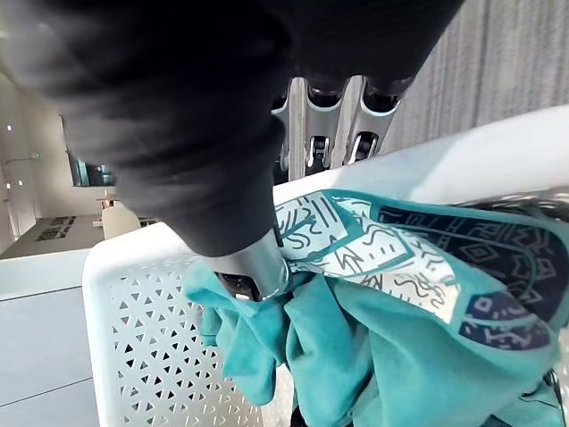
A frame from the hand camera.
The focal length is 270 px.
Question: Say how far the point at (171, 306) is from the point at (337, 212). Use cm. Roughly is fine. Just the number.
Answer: 15

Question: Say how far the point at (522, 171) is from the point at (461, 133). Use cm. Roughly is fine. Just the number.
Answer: 2

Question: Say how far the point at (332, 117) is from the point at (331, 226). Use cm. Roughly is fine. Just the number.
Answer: 8

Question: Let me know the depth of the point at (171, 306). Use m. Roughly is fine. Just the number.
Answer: 0.19

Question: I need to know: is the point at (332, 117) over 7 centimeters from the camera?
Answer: yes

